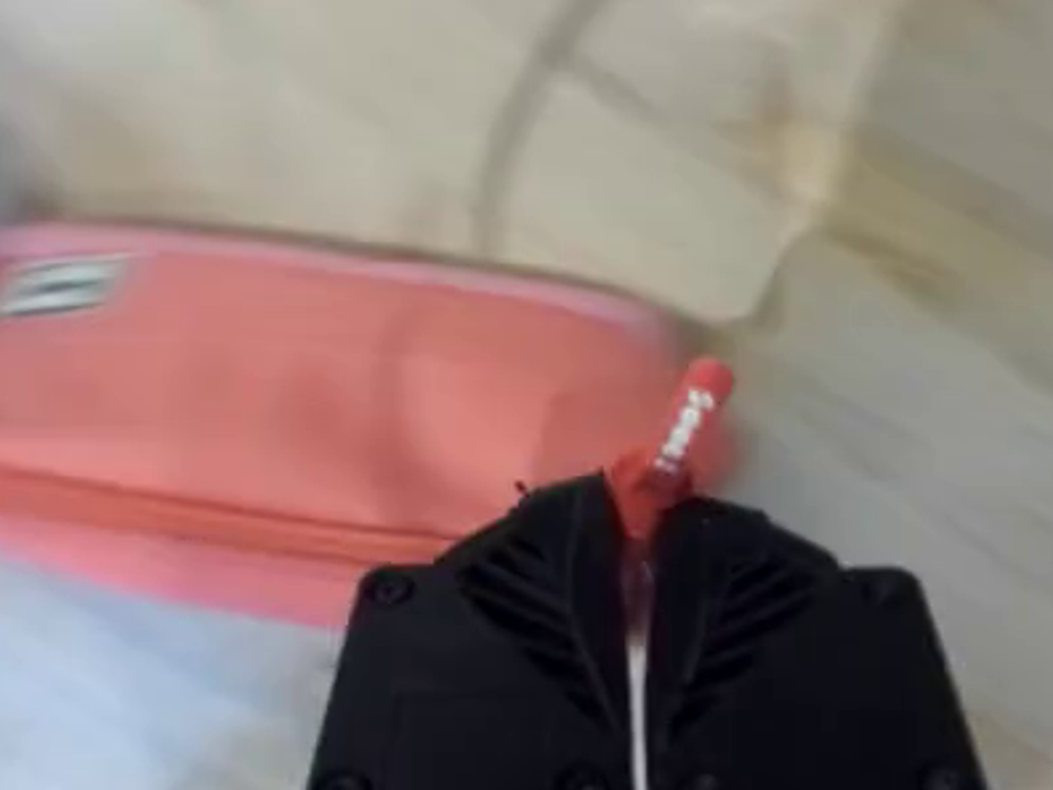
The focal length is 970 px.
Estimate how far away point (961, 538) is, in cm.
27.6
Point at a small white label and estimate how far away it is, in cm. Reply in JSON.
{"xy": [59, 283], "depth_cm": 25.1}
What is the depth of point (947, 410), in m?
0.261
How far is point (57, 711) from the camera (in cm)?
36.9
